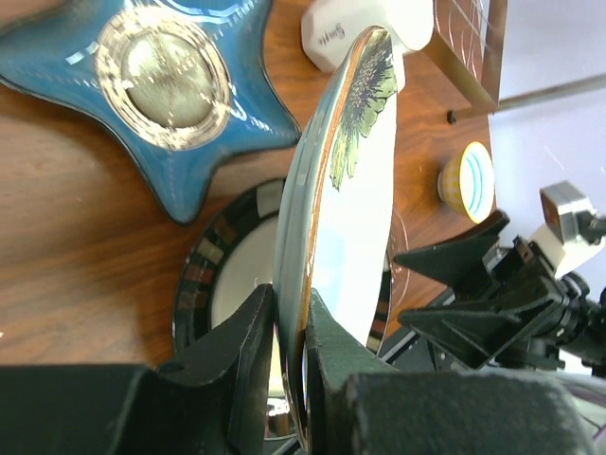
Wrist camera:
### How long would a straight line from pixel column 169, row 276 to pixel column 328, row 98 be? Give it in inches. Just the number.
8.6

### please estimate depth for pixel column 531, row 124
Give it in inches. Just the number.
28.5

### depth from camera for pixel column 164, row 413
Give it in inches. Just the number.
1.6

